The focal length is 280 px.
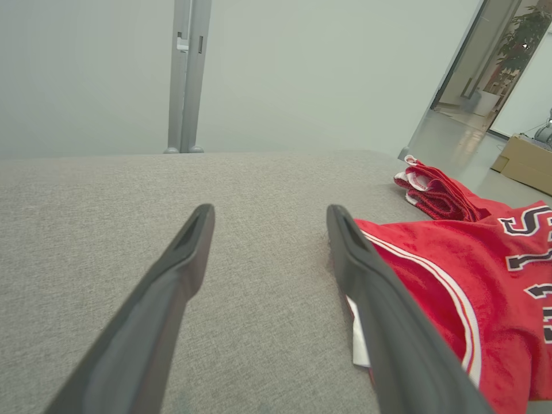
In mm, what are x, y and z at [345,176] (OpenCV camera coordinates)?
(117, -52, 471)

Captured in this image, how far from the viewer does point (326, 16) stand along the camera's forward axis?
718 mm

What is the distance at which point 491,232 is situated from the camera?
0.835 ft

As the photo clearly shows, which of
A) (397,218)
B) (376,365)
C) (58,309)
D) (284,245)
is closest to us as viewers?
(376,365)

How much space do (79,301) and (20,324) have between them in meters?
0.034

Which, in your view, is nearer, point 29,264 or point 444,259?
point 29,264

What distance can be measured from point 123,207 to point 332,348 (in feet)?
0.742

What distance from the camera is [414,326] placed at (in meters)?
0.065

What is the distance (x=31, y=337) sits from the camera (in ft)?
0.521

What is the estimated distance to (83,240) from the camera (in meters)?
0.226

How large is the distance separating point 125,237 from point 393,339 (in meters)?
0.235

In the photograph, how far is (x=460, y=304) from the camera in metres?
0.222

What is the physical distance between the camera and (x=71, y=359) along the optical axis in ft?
0.515

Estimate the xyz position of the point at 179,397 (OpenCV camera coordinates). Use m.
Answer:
(-0.054, 0.108, 0.158)

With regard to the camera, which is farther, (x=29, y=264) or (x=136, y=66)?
(x=136, y=66)

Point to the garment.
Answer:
(468,276)

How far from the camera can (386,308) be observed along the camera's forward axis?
2.77 inches

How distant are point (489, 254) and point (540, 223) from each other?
5.3 centimetres
